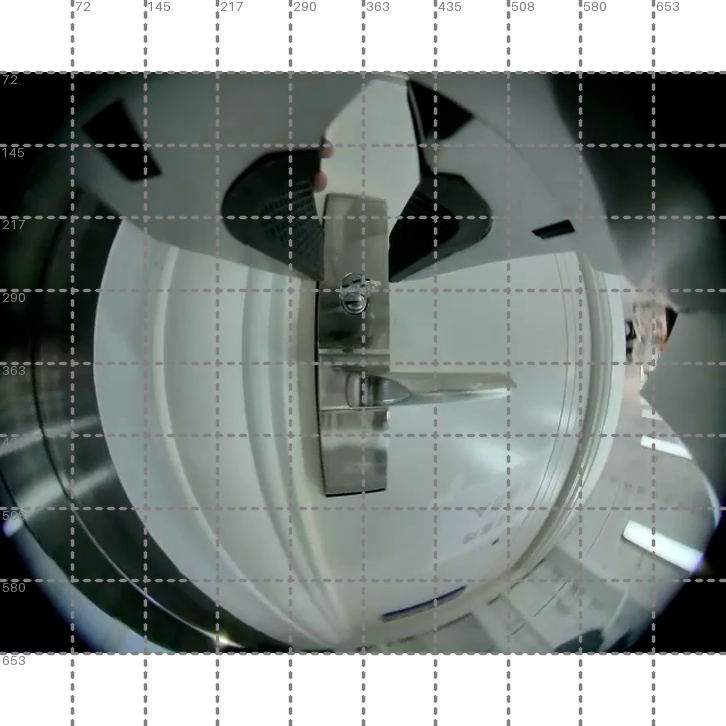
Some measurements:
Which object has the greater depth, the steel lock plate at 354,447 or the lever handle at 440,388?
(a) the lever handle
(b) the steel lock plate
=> b
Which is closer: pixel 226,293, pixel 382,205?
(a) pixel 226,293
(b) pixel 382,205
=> a
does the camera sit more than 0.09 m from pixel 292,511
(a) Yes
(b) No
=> a
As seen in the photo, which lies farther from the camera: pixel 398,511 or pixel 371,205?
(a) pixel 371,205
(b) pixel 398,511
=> b
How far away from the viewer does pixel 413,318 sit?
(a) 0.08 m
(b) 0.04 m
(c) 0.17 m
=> c
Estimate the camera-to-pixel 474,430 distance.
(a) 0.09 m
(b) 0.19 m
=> b
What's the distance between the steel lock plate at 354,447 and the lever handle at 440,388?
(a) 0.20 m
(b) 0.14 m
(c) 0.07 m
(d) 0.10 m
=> d
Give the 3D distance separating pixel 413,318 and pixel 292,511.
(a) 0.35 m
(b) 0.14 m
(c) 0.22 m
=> c
